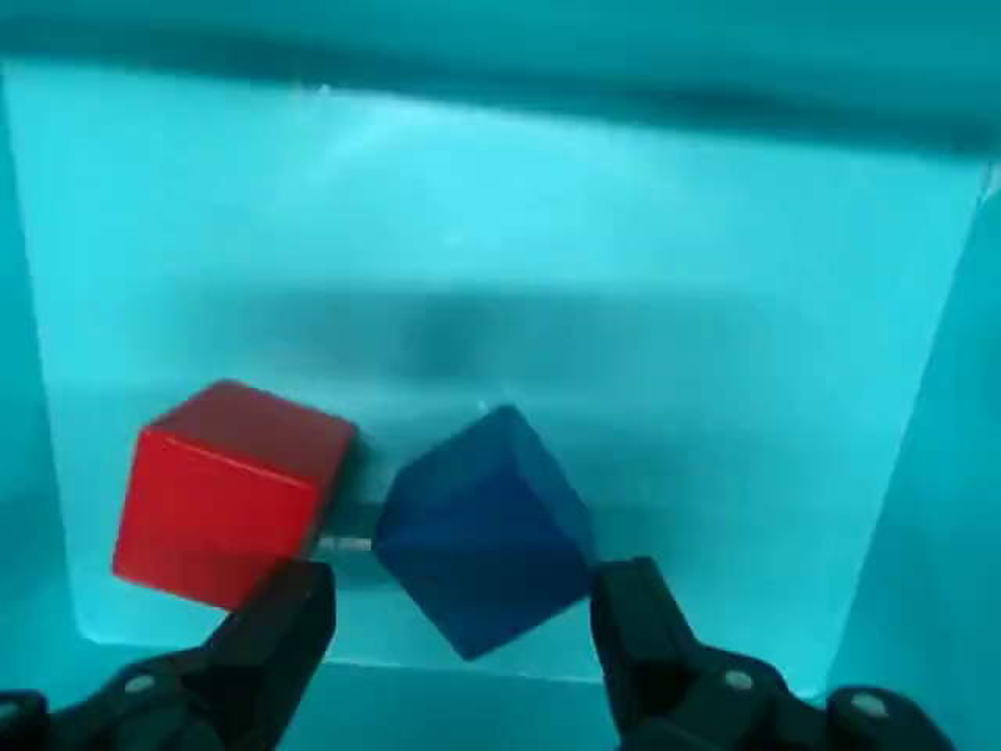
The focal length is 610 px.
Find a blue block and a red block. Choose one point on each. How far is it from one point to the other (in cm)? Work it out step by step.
Blue block: pixel (485, 535), depth ≈ 16.7 cm
Red block: pixel (235, 470), depth ≈ 16.0 cm
Offset in the image plane ≈ 6.9 cm
Depth offset = 16.7 − 16.0 = 0.7 cm
Total distance = √(offset in the image plane² + depth offset²) = √(6.9² + 0.7²) = 6.9 cm
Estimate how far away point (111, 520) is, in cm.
21.8
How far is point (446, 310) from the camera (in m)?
0.20
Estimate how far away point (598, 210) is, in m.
0.19
